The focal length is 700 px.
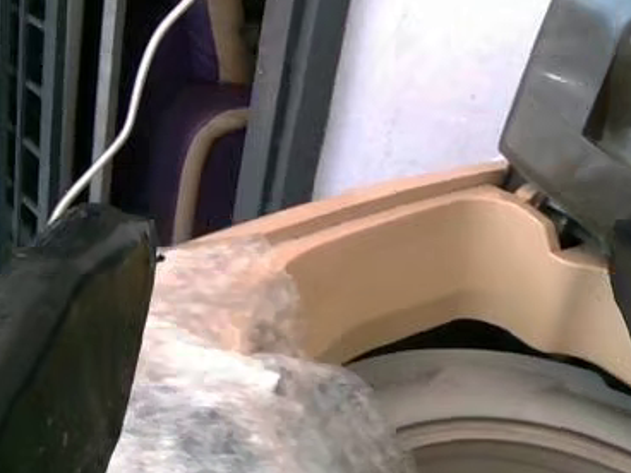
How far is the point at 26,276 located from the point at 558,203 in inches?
16.82

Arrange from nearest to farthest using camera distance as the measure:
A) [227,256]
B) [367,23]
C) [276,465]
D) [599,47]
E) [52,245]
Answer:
1. [52,245]
2. [276,465]
3. [227,256]
4. [599,47]
5. [367,23]

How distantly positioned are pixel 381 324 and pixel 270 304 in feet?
0.527

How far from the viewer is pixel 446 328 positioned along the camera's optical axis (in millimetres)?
497

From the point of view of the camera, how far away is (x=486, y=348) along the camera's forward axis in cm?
50.5

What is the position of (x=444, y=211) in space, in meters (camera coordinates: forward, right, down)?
(0.449, 0.085, -0.017)

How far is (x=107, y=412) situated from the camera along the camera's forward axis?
0.281 feet

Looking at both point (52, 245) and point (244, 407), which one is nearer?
point (52, 245)

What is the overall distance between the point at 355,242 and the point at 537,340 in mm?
170

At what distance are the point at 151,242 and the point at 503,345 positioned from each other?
0.441 m

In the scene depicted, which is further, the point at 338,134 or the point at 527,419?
the point at 338,134

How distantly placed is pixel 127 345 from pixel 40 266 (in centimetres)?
2.0

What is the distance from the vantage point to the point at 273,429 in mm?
228

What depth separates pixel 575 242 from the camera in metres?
0.460

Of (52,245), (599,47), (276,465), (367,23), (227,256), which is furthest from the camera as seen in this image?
(367,23)

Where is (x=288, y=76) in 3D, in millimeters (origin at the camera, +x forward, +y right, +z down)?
(821, -31, -192)

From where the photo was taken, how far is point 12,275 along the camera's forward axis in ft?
0.248

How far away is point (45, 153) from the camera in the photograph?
1449mm

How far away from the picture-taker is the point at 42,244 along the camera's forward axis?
8.3 centimetres

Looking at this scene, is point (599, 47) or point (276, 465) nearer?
point (276, 465)

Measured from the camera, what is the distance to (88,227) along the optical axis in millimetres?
88

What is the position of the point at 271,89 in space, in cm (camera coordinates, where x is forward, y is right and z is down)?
(83.2, -5.2, -17.7)

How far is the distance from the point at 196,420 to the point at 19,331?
176 millimetres
